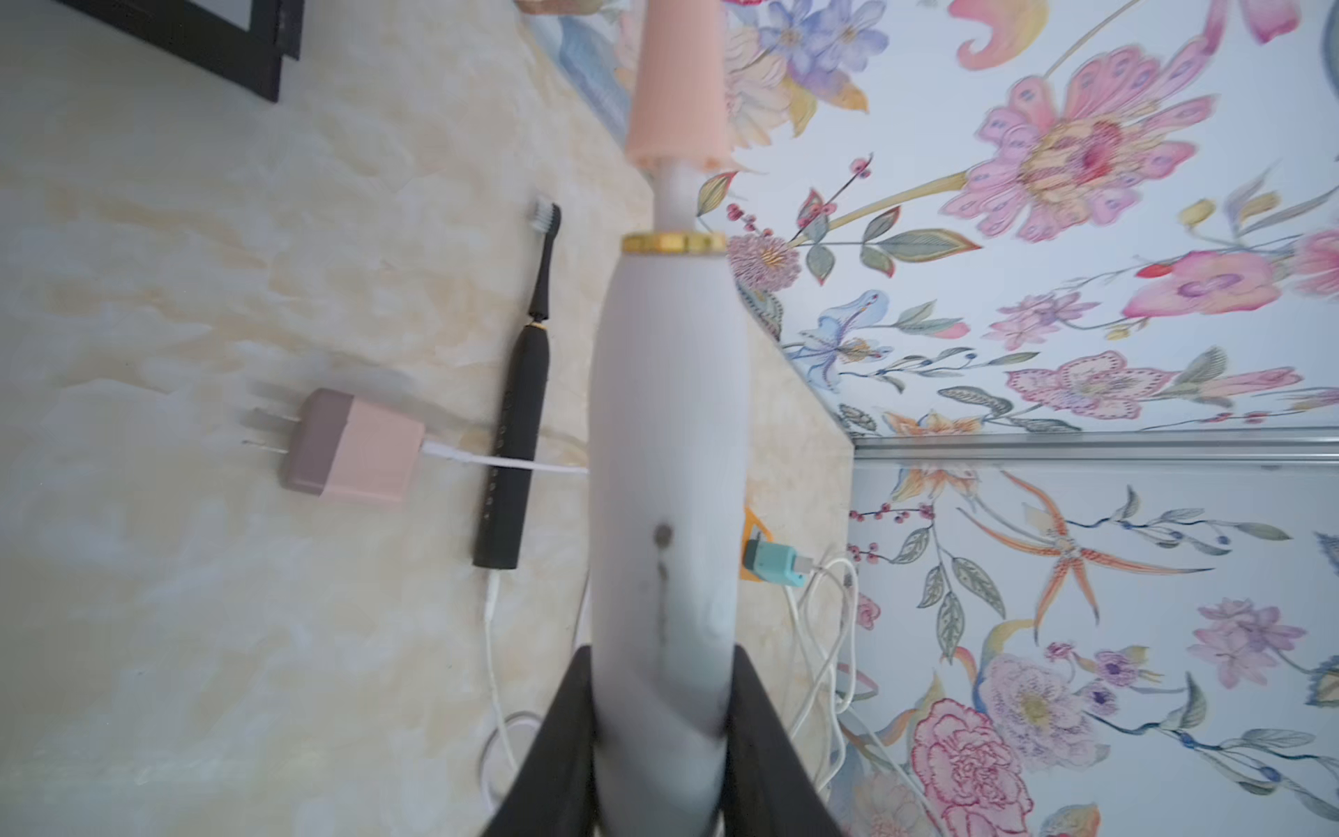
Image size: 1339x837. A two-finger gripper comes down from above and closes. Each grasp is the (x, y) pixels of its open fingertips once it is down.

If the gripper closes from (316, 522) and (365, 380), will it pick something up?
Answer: Yes

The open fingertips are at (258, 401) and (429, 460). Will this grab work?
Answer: Yes

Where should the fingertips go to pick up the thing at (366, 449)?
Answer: [[260, 427], [419, 469]]

